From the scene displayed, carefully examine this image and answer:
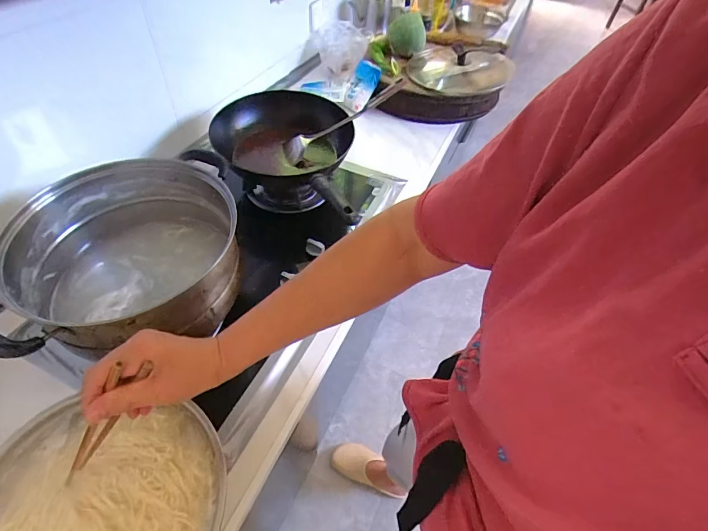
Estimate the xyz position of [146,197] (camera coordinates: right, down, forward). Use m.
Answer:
(-0.365, -0.119, 0.653)

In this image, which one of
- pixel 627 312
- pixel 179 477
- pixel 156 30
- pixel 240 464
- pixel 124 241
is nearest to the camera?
pixel 627 312

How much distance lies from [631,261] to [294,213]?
747 mm

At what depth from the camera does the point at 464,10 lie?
4.840 feet

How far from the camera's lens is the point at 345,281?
1.282 feet

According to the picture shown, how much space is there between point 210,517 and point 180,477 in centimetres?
6.0

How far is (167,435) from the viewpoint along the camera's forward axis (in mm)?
484

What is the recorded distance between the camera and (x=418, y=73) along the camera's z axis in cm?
111.9

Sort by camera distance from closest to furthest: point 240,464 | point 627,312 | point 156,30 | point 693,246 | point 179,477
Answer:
point 693,246, point 627,312, point 179,477, point 240,464, point 156,30

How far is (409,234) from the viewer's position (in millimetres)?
392

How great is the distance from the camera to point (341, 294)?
39.4cm

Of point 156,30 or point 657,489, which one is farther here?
point 156,30

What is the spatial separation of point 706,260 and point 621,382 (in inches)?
2.57

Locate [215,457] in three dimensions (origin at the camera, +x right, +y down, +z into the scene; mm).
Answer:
(-177, 244, 485)

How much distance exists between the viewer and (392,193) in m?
0.92

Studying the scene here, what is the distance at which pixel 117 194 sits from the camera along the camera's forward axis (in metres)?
0.64

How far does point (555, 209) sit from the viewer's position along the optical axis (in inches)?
9.56

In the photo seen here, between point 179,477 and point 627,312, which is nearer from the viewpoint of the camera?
point 627,312

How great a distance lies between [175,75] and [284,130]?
0.71 m

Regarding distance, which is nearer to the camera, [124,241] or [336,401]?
[124,241]

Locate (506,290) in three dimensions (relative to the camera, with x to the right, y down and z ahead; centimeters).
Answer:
(11.0, 1.8, 28.7)

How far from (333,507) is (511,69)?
4.417ft

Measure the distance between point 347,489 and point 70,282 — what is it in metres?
0.95
